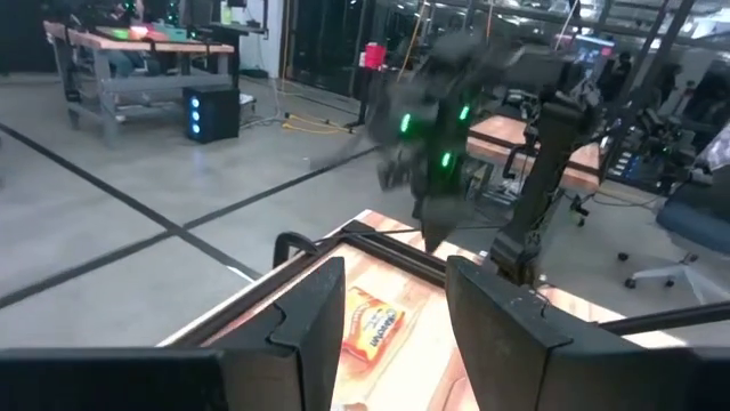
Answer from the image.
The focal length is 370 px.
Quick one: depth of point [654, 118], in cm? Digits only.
241.0
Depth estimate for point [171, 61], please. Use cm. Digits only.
349.7
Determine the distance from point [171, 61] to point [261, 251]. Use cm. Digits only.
242.2
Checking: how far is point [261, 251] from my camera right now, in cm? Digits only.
224.4
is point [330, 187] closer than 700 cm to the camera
Yes.
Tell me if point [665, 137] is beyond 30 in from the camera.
Yes.
